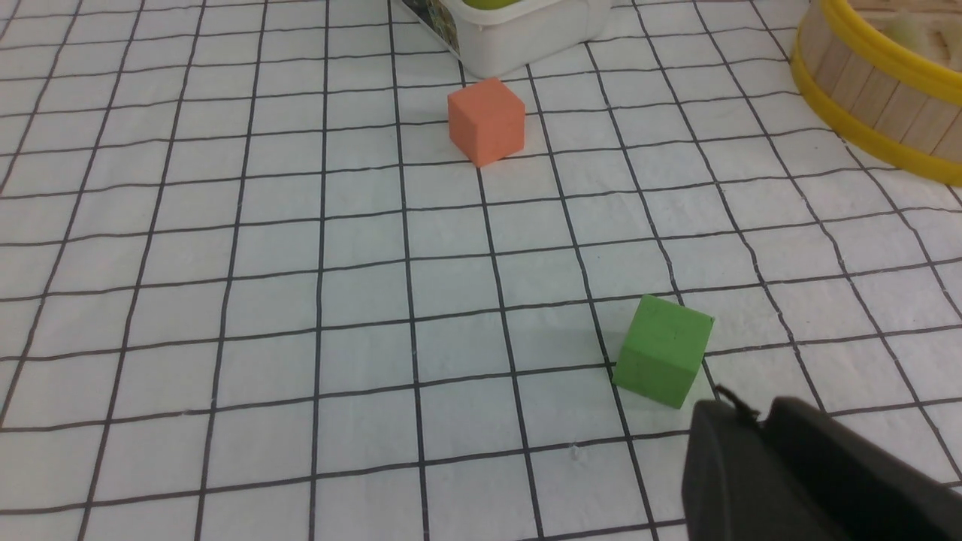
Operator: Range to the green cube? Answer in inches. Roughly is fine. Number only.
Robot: 12
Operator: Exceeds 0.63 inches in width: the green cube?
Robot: yes
